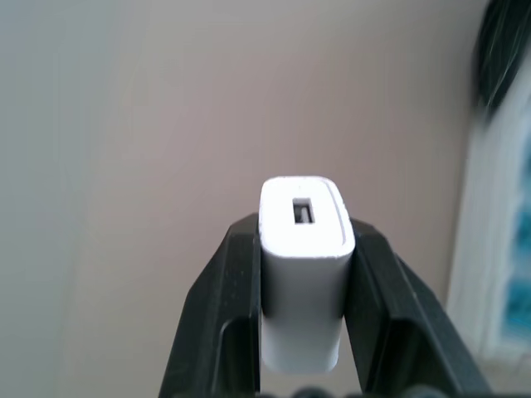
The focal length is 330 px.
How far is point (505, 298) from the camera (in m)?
0.190
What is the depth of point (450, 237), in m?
0.226
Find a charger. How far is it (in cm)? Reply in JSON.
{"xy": [304, 274], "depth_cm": 7.5}
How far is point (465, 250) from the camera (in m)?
0.218
